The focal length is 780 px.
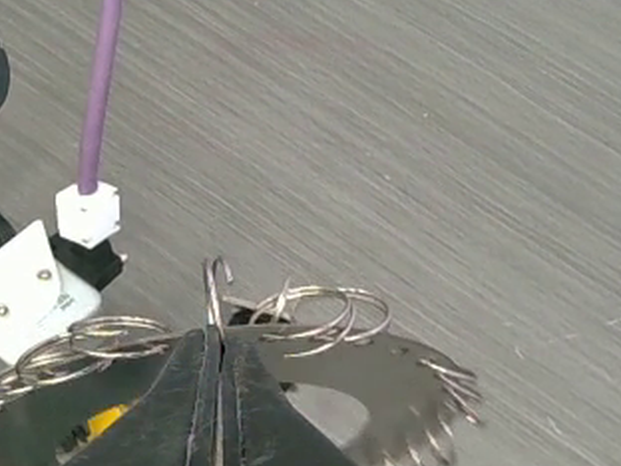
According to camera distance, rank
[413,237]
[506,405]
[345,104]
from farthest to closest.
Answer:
[345,104] → [413,237] → [506,405]

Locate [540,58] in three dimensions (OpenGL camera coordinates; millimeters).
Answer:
(175, 134, -623)

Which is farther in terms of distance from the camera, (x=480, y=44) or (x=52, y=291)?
(x=480, y=44)

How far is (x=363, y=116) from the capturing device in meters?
0.565

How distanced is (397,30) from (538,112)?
0.122m

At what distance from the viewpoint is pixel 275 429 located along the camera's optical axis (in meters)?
0.095

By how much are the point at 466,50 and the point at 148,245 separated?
294 millimetres

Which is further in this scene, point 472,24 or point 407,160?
point 472,24

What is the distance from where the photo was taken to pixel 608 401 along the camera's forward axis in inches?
19.40

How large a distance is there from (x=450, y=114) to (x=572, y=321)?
0.170 meters

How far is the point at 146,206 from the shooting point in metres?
0.497

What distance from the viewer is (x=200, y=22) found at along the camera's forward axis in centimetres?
57.8

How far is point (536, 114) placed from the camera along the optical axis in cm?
59.5

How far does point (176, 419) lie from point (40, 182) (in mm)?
427

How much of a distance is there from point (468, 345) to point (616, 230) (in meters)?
0.148

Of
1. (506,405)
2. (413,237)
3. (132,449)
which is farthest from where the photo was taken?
(413,237)

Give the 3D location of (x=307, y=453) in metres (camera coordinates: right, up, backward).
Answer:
(0.000, -0.025, -0.088)

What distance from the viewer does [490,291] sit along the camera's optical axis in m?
0.515

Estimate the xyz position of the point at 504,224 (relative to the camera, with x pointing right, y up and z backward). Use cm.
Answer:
(13.0, 0.6, -54.2)

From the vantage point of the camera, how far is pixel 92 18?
562 mm

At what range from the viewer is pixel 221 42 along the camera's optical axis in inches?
22.58

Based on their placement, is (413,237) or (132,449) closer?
(132,449)

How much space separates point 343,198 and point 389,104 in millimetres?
90
